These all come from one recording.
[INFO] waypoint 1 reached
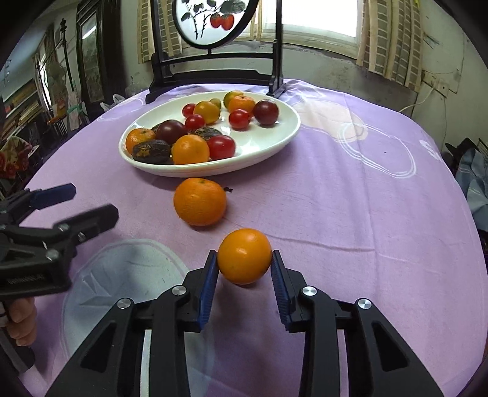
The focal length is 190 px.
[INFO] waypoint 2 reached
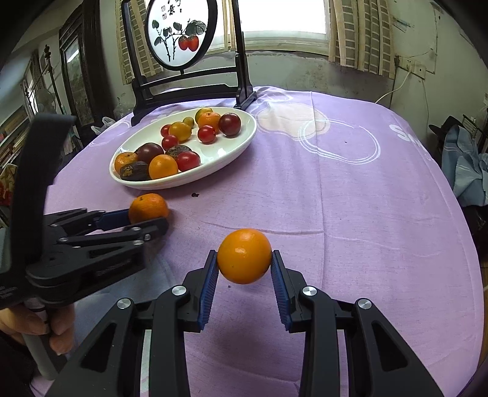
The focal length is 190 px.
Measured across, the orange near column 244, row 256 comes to 33 mm.
